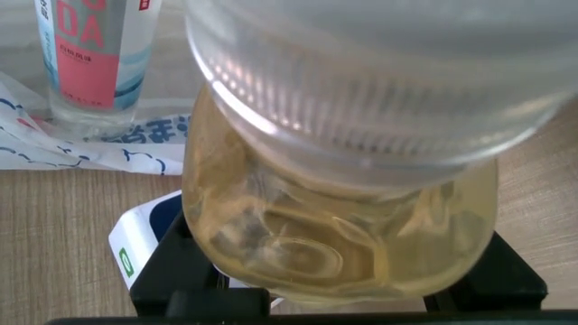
point [116, 274] or point [552, 141] farther away = point [552, 141]
point [511, 171] or the bag @ [81, 143] farther away = point [511, 171]
the scanner @ [144, 248] or point [162, 193] farther away = point [162, 193]
point [148, 139] or point [43, 309] farther away = point [148, 139]
